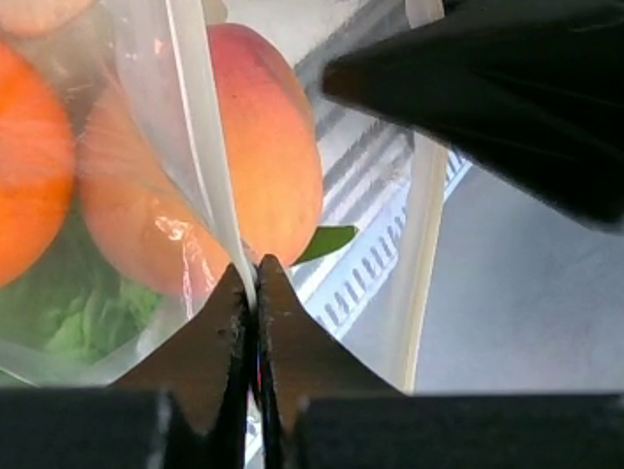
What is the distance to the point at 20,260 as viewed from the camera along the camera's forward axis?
0.616ft

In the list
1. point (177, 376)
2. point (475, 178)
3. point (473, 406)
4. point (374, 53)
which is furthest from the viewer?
point (475, 178)

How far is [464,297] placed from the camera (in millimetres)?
551

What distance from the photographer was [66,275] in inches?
8.07

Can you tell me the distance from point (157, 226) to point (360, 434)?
0.539ft

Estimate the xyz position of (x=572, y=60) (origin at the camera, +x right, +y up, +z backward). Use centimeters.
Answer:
(5.6, 3.8, -15.1)

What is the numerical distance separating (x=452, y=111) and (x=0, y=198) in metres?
0.12

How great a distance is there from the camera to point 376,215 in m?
0.48

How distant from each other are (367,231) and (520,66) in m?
0.32

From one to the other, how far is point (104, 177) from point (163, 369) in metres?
0.12

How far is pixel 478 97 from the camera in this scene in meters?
0.17

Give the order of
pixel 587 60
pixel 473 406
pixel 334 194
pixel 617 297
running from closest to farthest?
pixel 473 406
pixel 587 60
pixel 334 194
pixel 617 297

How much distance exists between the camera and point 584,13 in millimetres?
138

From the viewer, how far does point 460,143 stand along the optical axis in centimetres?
18.0

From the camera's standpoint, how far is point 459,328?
0.55 meters

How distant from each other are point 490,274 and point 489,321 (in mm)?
38

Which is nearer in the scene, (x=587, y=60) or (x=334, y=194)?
(x=587, y=60)

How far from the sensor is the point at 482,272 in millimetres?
569

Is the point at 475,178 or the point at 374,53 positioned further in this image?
the point at 475,178

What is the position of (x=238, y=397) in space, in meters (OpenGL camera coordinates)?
(-0.008, -0.018, -0.079)

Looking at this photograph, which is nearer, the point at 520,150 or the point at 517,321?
the point at 520,150

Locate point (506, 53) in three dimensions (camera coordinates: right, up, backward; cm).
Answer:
(4.3, 4.1, -15.5)

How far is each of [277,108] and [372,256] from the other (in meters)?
0.28
